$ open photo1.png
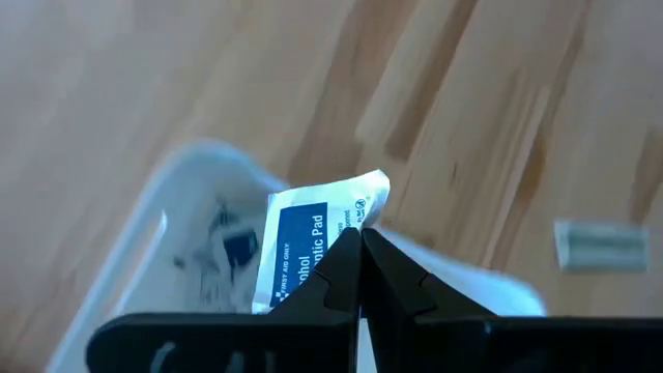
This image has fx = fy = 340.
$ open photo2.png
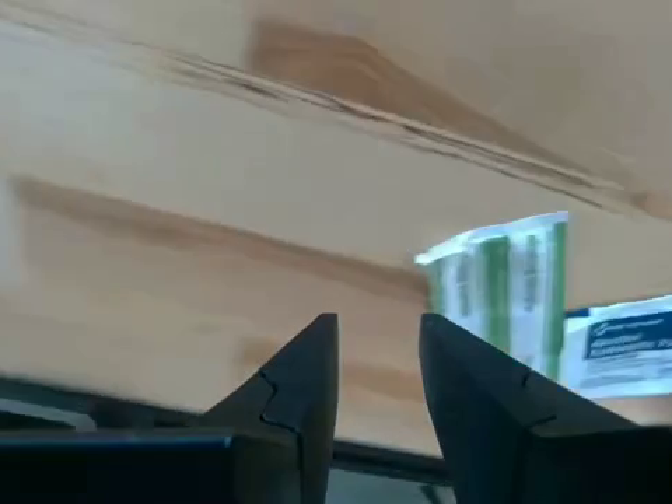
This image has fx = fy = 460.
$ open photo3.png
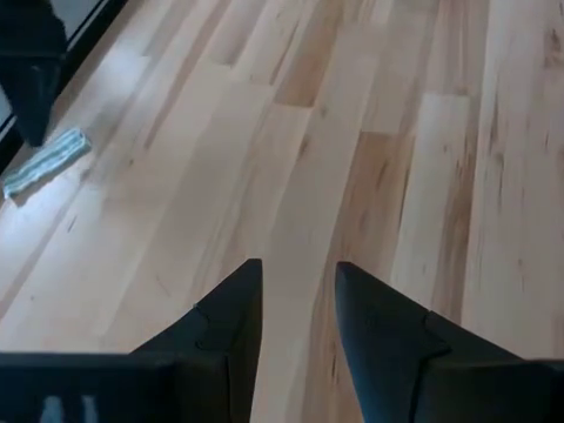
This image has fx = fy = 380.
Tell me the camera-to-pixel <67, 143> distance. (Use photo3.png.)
0.360 m
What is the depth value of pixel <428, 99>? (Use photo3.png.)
0.319 m
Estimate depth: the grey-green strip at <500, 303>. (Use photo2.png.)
0.147 m
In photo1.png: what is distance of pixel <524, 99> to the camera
0.271 m
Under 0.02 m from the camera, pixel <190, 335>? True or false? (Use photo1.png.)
false
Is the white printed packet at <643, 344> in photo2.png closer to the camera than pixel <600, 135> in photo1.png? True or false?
true
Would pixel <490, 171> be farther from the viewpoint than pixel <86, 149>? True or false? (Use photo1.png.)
true
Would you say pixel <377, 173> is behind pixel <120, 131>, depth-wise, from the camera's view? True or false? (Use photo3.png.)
false
